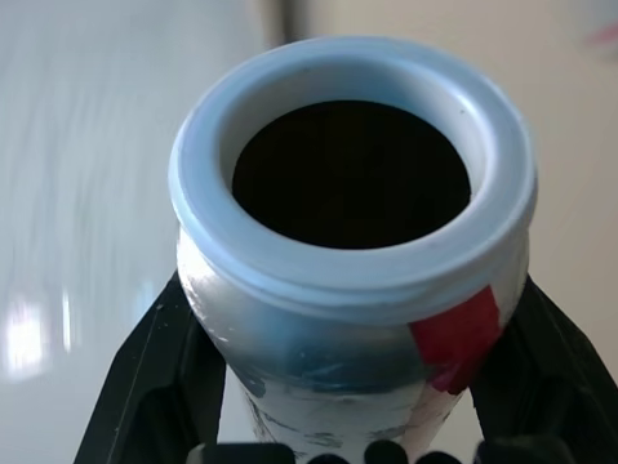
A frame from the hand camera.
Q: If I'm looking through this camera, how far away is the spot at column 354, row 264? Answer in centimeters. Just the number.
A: 6.3
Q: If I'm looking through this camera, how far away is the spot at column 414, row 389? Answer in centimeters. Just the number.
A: 7.5
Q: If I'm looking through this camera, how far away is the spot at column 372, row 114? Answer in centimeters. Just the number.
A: 9.1
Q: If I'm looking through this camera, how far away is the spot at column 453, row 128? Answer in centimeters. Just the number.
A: 8.3
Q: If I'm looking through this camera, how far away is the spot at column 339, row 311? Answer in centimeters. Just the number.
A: 6.4
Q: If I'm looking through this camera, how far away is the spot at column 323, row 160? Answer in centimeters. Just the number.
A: 9.8
